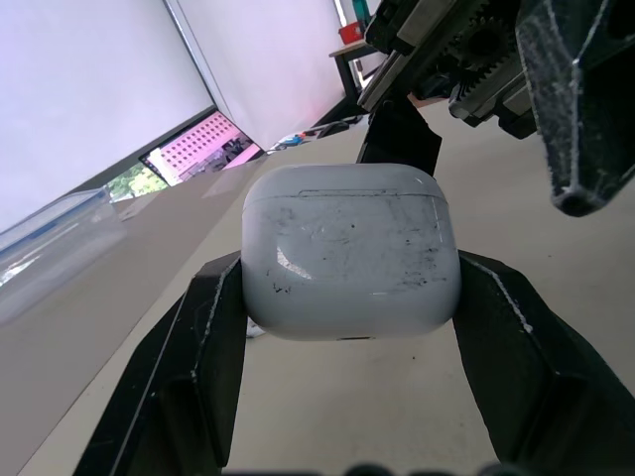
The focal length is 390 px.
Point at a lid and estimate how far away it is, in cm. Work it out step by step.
Position in the image: (342, 178)
Endpoints: (251, 187), (435, 180)
Span in pixels = sqrt((435 - 251)^2 + (187 - 180)^2) = 184 px
True span ≈ 4.6 cm
Depth = focal length * true span / span in pixels = 390 * 4.6 / 184 = 9.7 cm
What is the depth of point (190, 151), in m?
1.03
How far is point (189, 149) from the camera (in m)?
1.03
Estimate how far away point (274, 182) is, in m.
0.10
